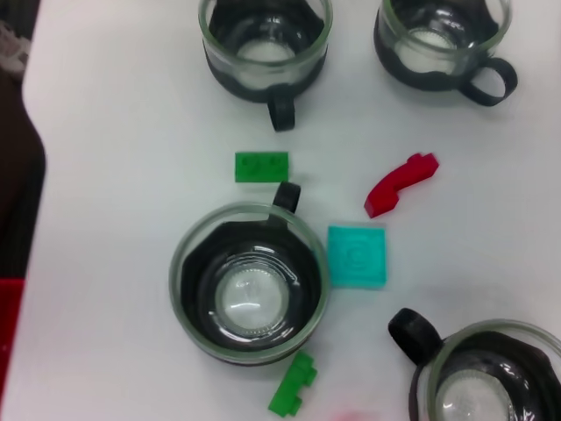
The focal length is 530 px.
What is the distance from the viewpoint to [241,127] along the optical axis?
329 mm

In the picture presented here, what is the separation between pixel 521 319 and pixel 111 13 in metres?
0.32

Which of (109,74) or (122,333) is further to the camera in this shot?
(109,74)

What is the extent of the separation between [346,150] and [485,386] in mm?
151

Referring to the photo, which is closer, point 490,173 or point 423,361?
point 423,361

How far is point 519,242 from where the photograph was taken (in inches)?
12.05

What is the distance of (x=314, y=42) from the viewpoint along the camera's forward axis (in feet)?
1.01

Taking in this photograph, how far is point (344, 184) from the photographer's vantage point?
317mm

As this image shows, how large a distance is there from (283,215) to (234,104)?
101 millimetres

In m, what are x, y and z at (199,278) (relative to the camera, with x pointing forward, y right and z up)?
(0.273, -0.045, -0.034)

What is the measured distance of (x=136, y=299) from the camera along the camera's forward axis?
0.944 feet

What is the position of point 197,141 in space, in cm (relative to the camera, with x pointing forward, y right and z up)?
(32.5, -5.4, 4.3)

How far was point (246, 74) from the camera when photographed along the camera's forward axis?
0.994ft

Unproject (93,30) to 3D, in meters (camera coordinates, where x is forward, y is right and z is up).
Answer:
(0.354, -0.128, 0.120)

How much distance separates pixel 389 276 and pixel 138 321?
13.9 cm

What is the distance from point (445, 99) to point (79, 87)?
232mm

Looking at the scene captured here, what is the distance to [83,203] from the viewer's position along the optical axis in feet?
1.01

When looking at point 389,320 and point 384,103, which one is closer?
point 389,320

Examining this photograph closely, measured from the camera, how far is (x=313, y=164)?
32.1 cm

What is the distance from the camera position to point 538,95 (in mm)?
344

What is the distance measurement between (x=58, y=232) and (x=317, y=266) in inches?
5.85
